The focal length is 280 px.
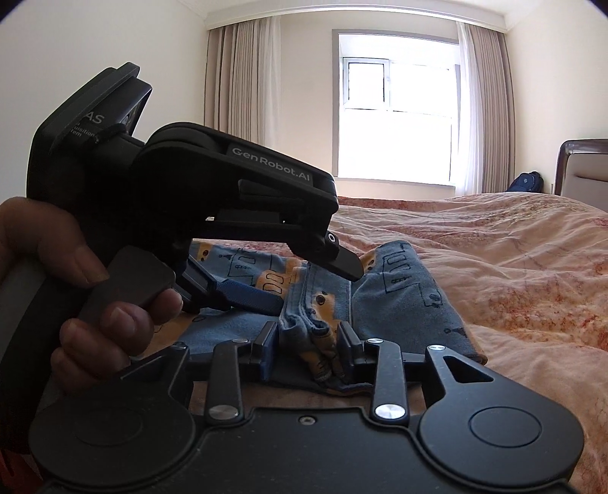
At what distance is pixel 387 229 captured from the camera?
42.7cm

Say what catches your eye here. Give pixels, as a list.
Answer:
- bright window (395, 111)

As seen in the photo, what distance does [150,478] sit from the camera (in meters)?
0.033

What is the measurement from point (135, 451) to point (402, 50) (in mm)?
3554

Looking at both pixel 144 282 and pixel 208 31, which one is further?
pixel 208 31

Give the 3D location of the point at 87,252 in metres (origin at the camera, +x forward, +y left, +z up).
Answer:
(0.087, 0.086, 0.004)

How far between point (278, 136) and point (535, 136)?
242.2 centimetres

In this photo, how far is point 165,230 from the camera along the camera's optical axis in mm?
114

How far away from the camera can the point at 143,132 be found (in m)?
1.769

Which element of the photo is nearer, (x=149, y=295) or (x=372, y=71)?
(x=149, y=295)

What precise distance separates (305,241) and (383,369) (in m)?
0.073

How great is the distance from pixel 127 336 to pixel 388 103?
3556mm

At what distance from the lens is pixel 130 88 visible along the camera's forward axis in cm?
11.2

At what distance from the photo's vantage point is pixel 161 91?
1849 mm

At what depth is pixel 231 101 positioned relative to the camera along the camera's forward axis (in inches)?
96.85

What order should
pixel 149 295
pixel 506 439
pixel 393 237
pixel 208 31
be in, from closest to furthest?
pixel 506 439 < pixel 149 295 < pixel 393 237 < pixel 208 31

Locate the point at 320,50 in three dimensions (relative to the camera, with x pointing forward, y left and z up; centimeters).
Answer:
(227.8, -13.0, 212.6)

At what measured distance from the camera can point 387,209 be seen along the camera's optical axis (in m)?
0.543
